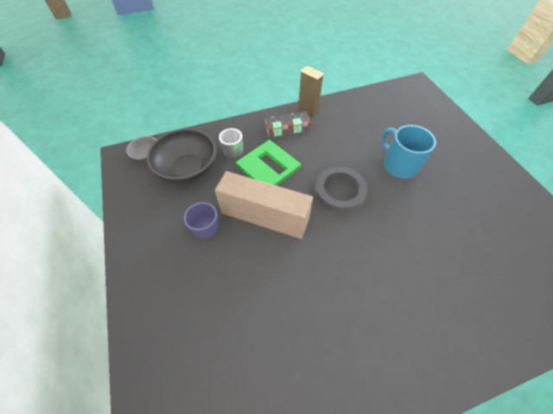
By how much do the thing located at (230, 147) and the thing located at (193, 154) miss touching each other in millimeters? 14
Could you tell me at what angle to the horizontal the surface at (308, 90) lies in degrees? 90
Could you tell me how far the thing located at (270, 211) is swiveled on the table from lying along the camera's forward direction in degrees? 69
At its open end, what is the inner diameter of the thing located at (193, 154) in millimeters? 140
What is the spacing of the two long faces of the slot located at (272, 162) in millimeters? 29
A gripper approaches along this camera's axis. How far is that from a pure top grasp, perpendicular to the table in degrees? 33
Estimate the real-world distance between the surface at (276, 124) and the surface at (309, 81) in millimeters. 128
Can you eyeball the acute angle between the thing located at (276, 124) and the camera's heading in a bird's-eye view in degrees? 78
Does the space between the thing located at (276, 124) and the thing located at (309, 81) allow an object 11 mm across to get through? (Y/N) Y.
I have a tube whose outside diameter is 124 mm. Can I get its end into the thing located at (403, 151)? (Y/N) N.
